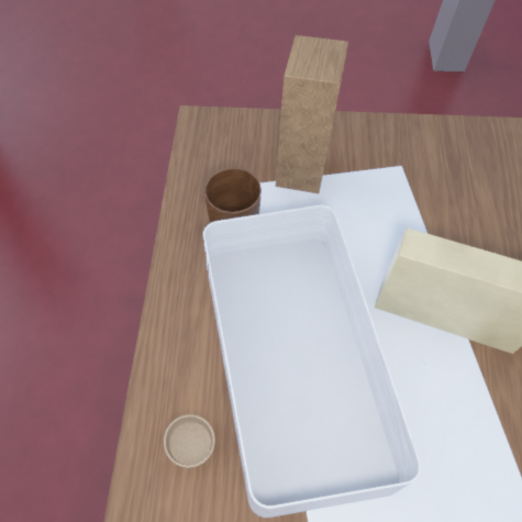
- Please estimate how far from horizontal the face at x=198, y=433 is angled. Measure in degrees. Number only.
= 0
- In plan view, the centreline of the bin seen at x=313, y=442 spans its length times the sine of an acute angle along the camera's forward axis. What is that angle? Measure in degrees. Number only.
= 78
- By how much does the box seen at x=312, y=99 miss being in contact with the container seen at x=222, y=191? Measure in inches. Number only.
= 2
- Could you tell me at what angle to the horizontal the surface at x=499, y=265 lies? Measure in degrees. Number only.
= 0
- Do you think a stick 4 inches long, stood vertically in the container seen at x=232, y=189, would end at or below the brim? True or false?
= false
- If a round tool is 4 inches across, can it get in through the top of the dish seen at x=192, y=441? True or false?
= false
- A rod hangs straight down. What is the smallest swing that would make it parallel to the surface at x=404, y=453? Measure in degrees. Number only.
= 0
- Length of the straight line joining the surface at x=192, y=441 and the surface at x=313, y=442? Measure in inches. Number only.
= 5
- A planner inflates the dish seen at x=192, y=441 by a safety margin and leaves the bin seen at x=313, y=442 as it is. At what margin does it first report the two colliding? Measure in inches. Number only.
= 1
